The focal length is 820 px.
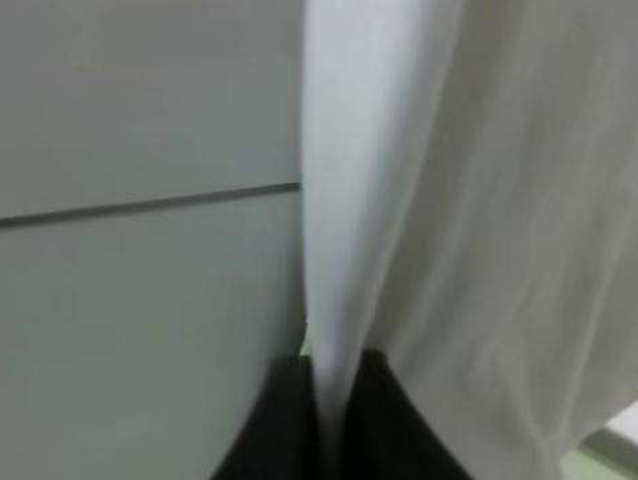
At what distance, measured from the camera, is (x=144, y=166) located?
0.354m

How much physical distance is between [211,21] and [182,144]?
2.22 inches

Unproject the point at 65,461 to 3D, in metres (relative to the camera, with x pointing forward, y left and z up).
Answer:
(0.415, 0.127, -0.111)

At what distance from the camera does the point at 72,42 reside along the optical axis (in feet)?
0.987

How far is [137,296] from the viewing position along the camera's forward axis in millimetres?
393

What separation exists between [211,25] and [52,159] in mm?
85

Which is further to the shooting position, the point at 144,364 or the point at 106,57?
the point at 144,364

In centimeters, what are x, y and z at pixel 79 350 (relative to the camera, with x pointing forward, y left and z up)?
(38.8, 11.3, -5.2)

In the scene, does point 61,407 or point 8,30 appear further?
point 61,407

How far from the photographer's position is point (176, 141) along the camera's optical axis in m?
0.358

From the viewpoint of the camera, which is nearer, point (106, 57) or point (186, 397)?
point (106, 57)

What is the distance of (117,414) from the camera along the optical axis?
423 millimetres

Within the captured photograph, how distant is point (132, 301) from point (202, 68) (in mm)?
119

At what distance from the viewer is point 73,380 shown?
1.297ft

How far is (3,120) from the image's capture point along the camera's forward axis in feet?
0.985

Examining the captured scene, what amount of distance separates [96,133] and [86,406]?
0.149m

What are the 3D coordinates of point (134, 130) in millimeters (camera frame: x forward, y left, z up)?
(341, 77, 46)

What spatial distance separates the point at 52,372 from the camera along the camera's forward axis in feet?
1.261

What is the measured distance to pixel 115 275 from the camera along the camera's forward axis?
0.378 m

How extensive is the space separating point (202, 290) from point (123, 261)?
0.175ft

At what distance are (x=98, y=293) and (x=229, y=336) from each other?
0.294 ft
